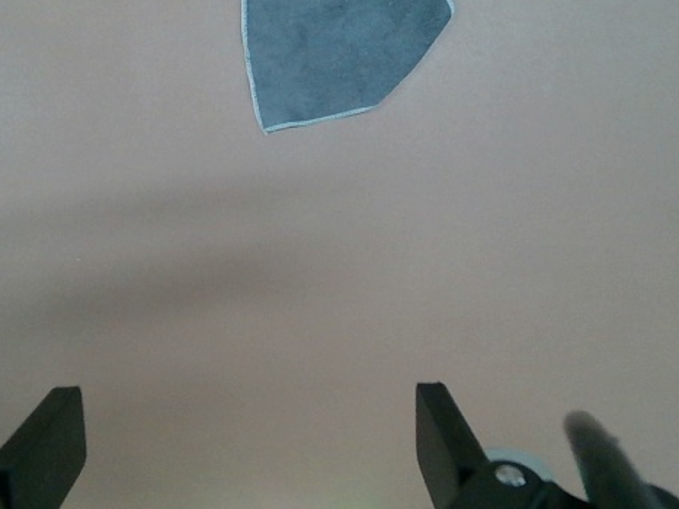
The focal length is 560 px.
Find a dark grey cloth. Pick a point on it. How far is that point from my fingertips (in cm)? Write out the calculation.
Where the fingertips would meet: pixel (251, 390), depth ≈ 16.4 cm
Dark grey cloth: pixel (345, 12), depth ≈ 60.3 cm
Forward = object depth - fingertip depth = 60.3 - 16.4 = 43.9 cm
Right of the fingertips ≈ 7.2 cm
Down from the fingertips ≈ -24.6 cm
Distance = sqrt(forward^2 + right^2 + down^2) = sqrt(43.9^2 + 7.2^2 + (-24.6)^2) = 50.8 cm
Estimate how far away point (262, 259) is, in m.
0.646
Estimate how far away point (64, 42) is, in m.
0.610
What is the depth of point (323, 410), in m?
0.674
